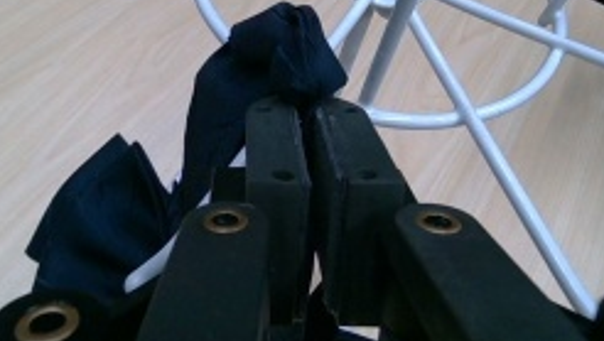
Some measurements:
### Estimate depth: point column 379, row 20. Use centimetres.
about 43.7 centimetres

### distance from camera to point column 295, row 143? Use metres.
about 0.095 metres

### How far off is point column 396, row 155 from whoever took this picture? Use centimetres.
about 37.1 centimetres

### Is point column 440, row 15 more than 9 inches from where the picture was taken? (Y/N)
Y

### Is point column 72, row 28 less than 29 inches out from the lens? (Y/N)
Y

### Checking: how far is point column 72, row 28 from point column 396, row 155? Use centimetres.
about 24.7 centimetres

